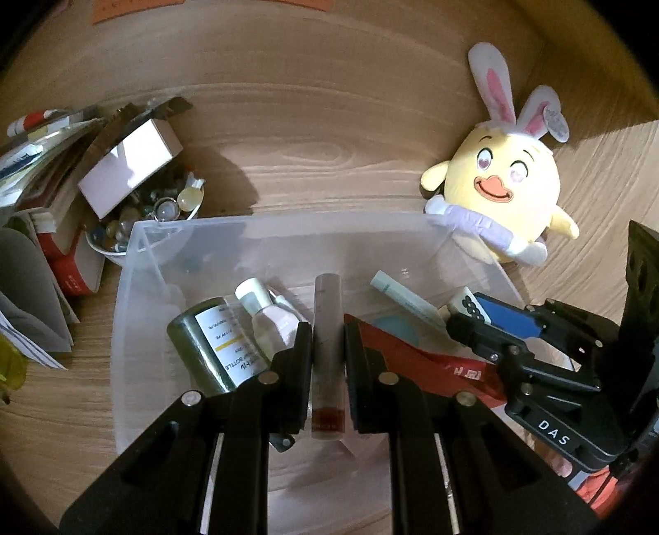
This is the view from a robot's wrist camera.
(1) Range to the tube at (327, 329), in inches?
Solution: 4.5 inches
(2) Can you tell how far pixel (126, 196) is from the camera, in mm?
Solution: 127 millimetres
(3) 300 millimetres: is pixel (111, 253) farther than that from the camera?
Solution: no
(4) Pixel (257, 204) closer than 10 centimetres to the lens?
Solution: no
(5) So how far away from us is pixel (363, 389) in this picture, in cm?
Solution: 7.5 centimetres
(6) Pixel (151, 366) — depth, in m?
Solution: 0.098 metres
